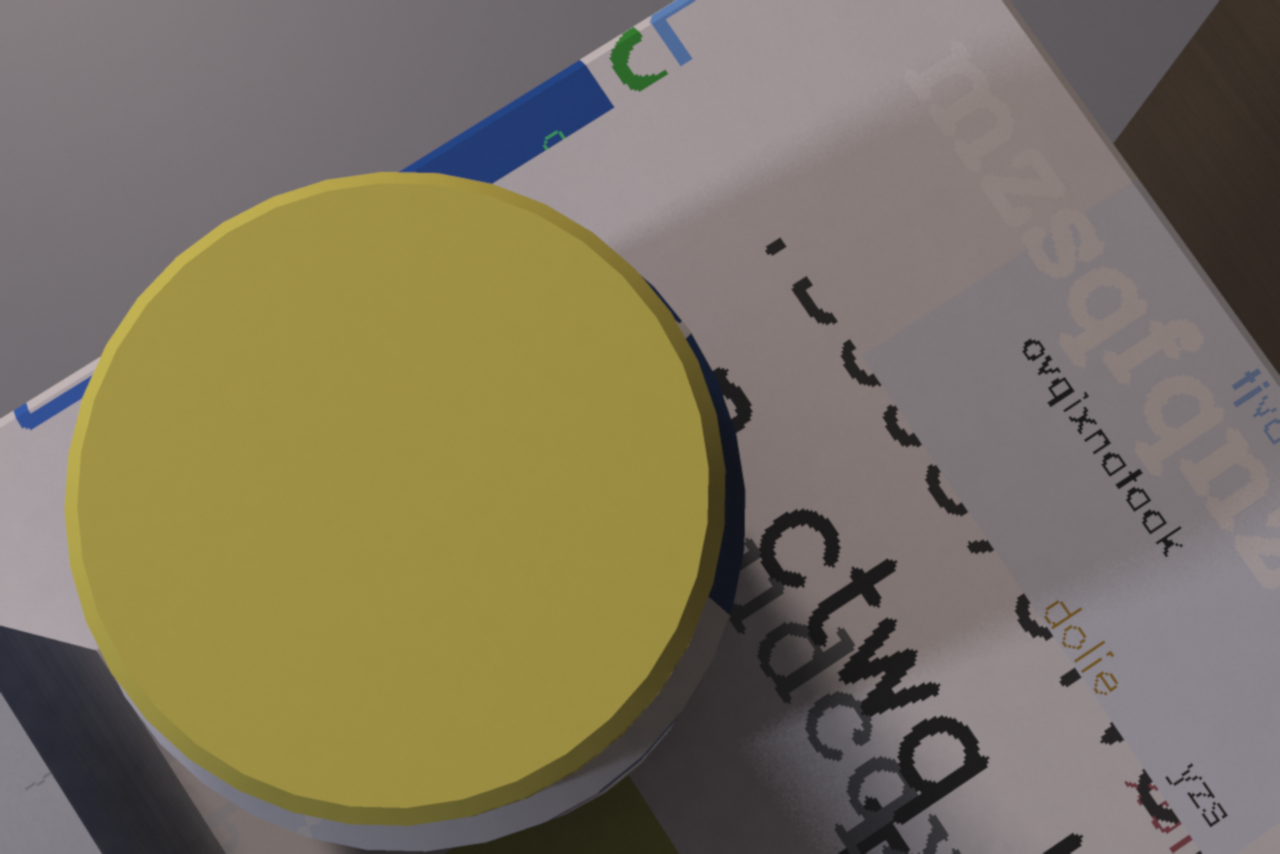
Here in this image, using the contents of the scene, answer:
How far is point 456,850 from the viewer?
34.0 cm

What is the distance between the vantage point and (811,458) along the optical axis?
351mm

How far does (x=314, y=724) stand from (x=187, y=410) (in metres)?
0.039

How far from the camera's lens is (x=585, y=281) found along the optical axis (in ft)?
0.789

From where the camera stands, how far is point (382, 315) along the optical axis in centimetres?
24.0

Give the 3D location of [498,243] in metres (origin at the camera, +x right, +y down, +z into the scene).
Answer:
(-0.016, -0.021, 0.241)

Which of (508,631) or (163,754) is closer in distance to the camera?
(508,631)

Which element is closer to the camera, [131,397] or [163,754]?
[131,397]

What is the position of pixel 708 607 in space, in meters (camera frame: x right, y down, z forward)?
(0.008, 0.022, 0.251)

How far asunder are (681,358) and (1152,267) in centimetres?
14.6

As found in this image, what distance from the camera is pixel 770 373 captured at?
1.161 ft

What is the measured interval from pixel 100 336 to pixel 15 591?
721 millimetres

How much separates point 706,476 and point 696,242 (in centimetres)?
12.7

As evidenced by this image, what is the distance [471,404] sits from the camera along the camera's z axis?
23.8 centimetres

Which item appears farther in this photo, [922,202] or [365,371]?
[922,202]

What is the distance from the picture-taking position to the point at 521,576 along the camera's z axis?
0.235 meters

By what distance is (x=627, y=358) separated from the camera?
239 millimetres
